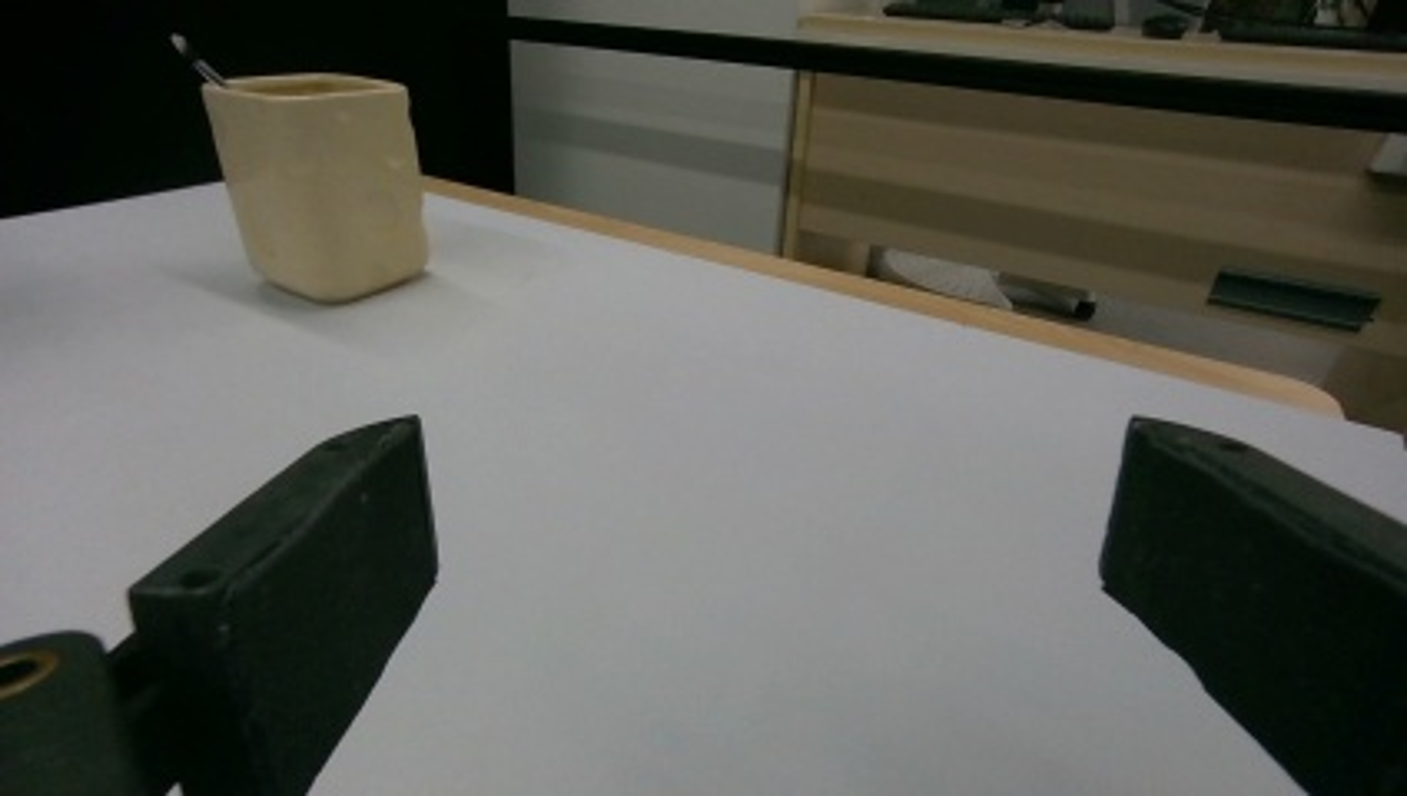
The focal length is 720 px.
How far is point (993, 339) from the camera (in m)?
0.40
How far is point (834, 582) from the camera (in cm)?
23.1
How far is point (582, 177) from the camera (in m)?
1.78
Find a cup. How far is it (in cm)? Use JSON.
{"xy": [313, 137], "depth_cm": 35.6}
